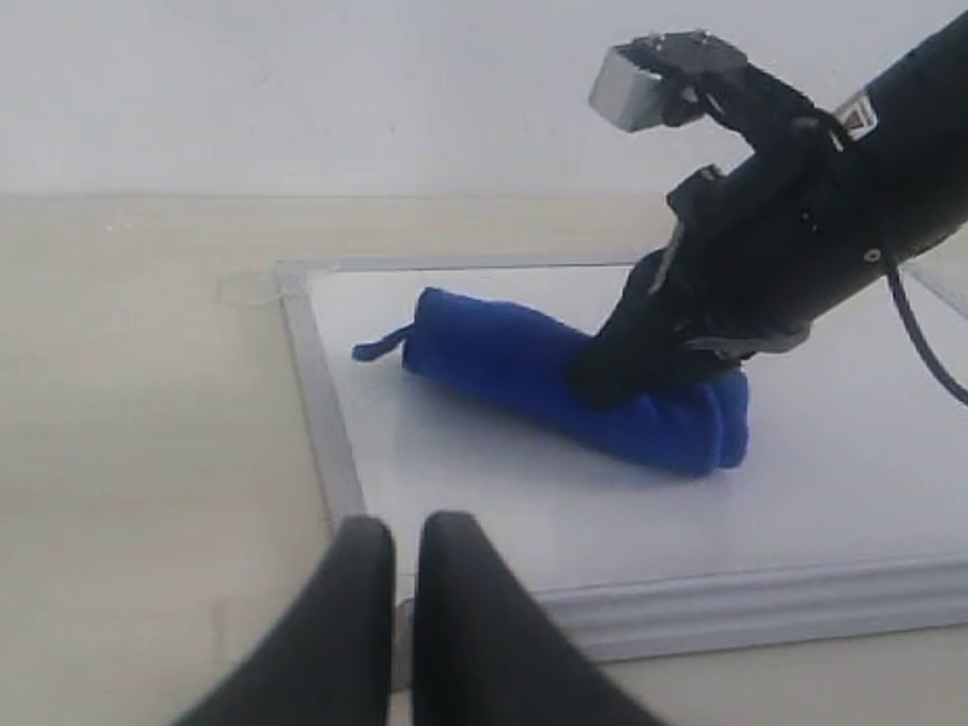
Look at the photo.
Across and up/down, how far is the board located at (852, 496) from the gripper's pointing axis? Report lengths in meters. Right 0.19 meters, down 0.13 meters
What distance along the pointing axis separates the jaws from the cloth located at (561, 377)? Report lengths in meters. 0.31 meters
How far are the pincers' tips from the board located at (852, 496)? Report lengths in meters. 0.37 meters
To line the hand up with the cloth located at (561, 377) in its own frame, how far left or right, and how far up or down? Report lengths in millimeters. Right 63 millimeters, down 89 millimeters
